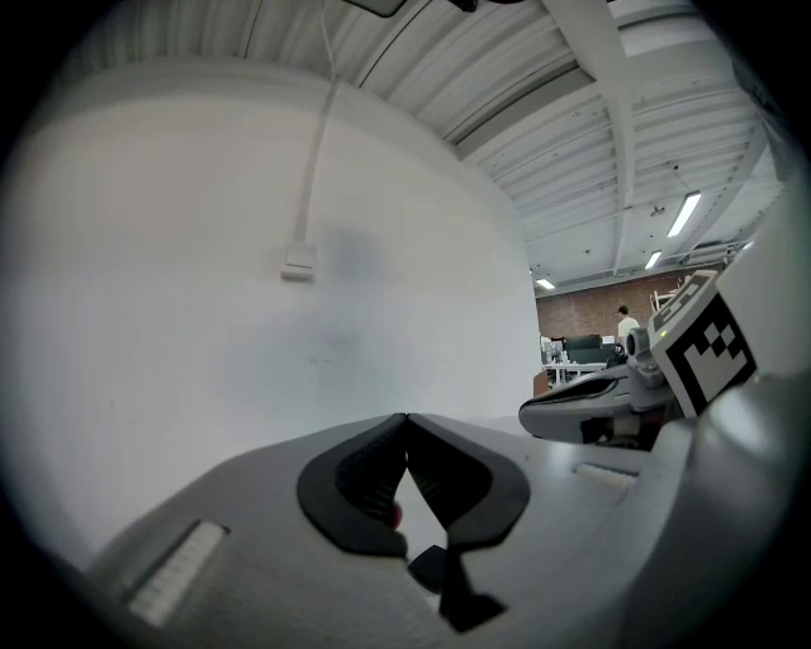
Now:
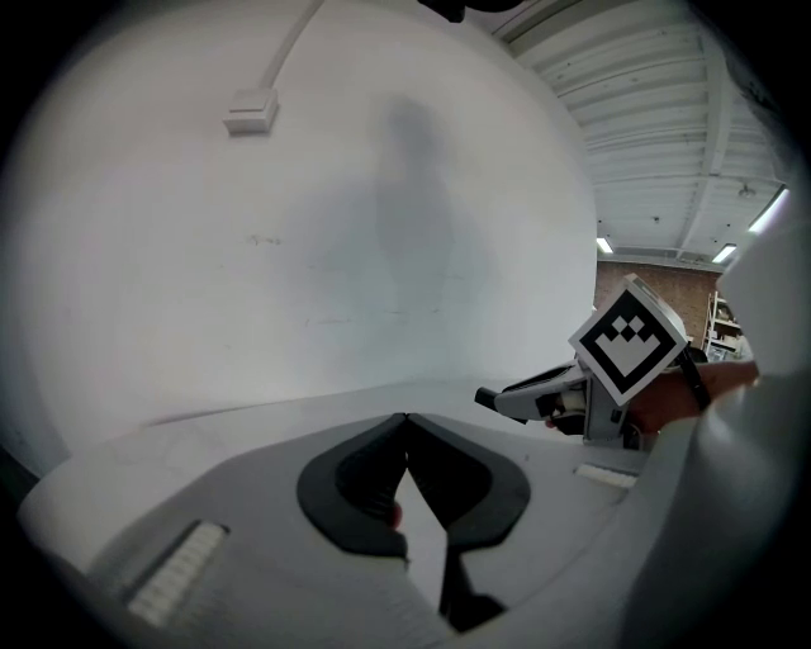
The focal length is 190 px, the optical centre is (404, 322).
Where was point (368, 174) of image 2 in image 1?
[379, 308]
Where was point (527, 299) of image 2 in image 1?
[485, 362]
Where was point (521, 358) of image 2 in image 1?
[489, 404]
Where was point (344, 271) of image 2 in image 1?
[372, 375]
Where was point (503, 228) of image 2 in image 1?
[462, 320]
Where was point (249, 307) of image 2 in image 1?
[314, 407]
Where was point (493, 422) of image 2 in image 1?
hidden
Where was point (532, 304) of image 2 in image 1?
[490, 364]
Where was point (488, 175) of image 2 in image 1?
[448, 285]
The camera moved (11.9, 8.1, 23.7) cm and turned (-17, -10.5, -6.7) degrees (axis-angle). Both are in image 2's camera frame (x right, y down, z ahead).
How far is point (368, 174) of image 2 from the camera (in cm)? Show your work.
Match in image 1: (379, 308)
Lens distortion: too large to triangulate
Depth by eye ≈ 33.1 cm
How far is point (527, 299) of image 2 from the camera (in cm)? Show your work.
Match in image 1: (485, 362)
Lens distortion: too large to triangulate
Depth by eye ≈ 64.3 cm
